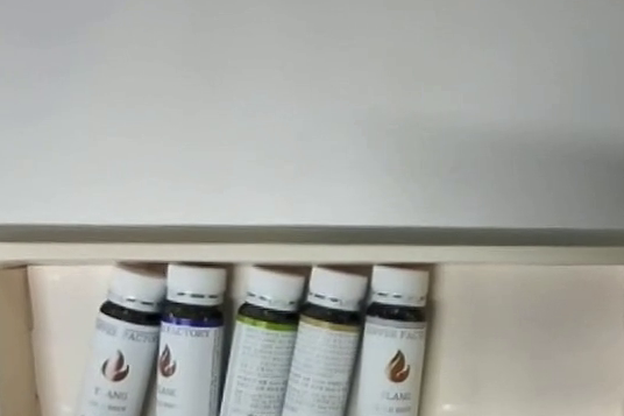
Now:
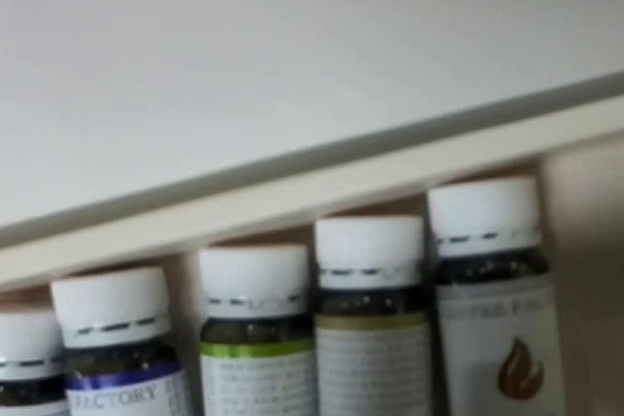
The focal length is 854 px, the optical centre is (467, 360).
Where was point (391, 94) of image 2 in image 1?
[367, 211]
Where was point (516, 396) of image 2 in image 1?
[393, 380]
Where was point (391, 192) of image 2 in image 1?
[355, 262]
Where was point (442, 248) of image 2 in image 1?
[374, 297]
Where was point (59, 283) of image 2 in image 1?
[172, 266]
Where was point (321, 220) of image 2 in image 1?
[316, 267]
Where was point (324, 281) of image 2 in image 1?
[309, 299]
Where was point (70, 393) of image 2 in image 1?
[163, 323]
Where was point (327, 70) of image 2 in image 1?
[337, 191]
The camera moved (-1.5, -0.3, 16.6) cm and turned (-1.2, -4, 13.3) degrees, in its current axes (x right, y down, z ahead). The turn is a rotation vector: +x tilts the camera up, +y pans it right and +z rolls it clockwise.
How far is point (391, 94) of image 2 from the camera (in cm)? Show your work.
In image 1: (367, 211)
Lens distortion: small
Corrected for the turn = (367, 211) rotated by (1.2, 4, -13.3) degrees = (393, 214)
Disparity in y = 214 − 94 = 120 px
Pixels from centre = 214 − 360 = -146 px
Depth = (focal length × move down − pixels from centre × move ahead) / disparity = (854 × (-0.3) − (-146) × 16.6) / 120 = (-256.2 − (-2423.6)) / 120 = 2167.4 / 120 = 18.1 cm
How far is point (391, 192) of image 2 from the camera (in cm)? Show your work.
In image 1: (355, 262)
Lens distortion: small
Corrected for the turn = (355, 262) rotated by (1.2, 4, -13.3) degrees = (393, 266)
Disparity in y = 266 − 192 = 74 px
Pixels from centre = 266 − 360 = -94 px
Depth = (focal length × move down − pixels from centre × move ahead) / disparity = (854 × (-0.3) − (-94) × 16.6) / 74 = (-256.2 − (-1560.4)) / 74 = 1304.2 / 74 = 17.6 cm
